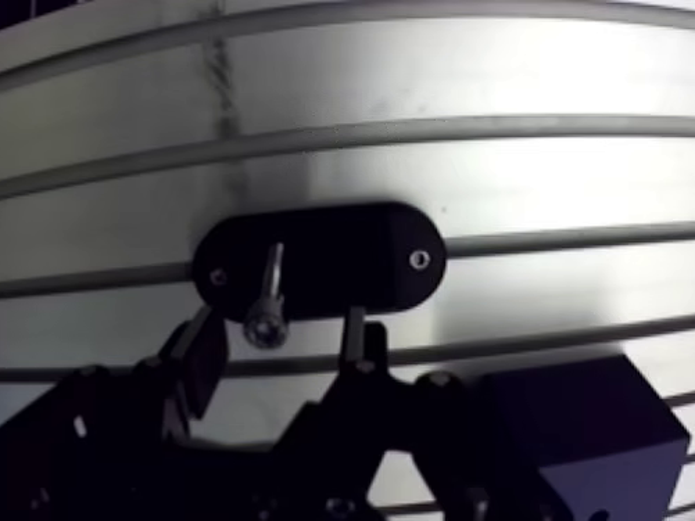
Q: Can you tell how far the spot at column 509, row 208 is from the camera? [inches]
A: 8.4 in.
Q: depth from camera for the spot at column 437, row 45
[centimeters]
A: 19.2 cm.
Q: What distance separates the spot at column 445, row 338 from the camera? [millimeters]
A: 234 mm.
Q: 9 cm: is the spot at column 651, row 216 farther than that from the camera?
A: Yes.
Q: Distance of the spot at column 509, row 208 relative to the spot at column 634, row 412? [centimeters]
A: 10.3 cm.
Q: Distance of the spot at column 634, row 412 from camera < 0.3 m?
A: Yes.
